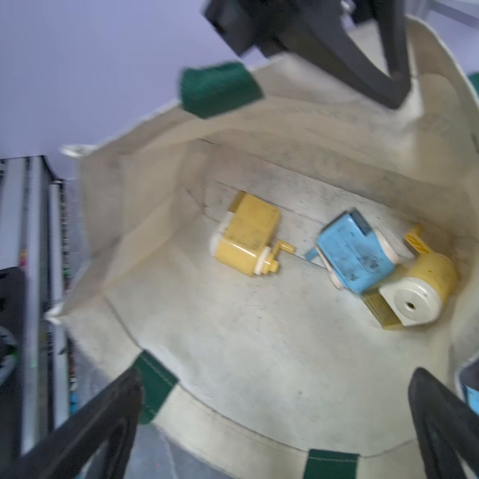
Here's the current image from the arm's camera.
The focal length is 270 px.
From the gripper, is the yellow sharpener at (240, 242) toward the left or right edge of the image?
left
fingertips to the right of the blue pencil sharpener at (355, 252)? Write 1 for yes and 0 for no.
0
